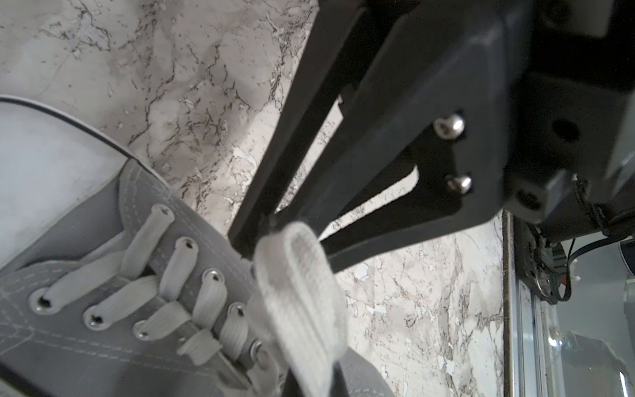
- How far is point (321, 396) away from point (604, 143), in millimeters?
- Just about 84 millimeters.
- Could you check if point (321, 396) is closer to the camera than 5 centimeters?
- no
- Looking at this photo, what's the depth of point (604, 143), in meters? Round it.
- Roughly 0.07 meters from the viewpoint.
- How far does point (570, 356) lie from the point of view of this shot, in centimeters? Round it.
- The camera is 37 centimeters from point (570, 356).
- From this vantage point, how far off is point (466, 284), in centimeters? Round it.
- It's 31 centimeters away.
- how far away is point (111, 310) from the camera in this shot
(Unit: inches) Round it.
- Looks like 4 inches.
